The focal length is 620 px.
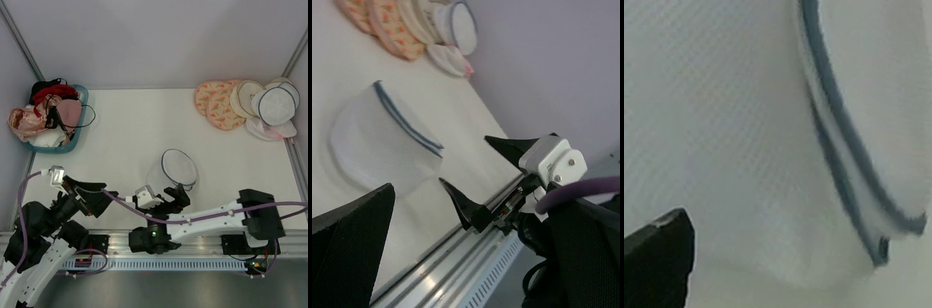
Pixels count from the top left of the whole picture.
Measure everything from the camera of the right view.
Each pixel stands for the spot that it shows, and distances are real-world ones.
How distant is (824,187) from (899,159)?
0.176ft

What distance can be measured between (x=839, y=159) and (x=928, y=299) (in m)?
0.18

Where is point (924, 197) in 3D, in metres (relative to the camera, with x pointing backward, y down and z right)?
(-0.288, 0.021, 0.070)

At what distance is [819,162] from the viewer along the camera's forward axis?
230mm

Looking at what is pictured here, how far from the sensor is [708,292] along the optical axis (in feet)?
0.98

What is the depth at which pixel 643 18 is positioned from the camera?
0.27 metres

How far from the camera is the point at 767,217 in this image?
0.24 meters

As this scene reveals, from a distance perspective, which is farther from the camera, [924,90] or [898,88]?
[924,90]

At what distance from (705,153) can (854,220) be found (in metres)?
0.07

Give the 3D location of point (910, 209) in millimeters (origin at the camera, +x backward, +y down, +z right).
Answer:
(-265, 25, 58)

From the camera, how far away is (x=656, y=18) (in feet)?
0.89

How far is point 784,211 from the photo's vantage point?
9.45 inches

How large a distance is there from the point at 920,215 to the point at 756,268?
0.08m

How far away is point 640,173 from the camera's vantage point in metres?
0.25

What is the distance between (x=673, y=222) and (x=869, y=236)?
11.3 centimetres

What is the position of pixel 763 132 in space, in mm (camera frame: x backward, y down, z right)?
(-243, -8, -5)

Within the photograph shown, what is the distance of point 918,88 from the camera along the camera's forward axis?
316 millimetres

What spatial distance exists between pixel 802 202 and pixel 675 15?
0.326 ft

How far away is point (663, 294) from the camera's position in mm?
130
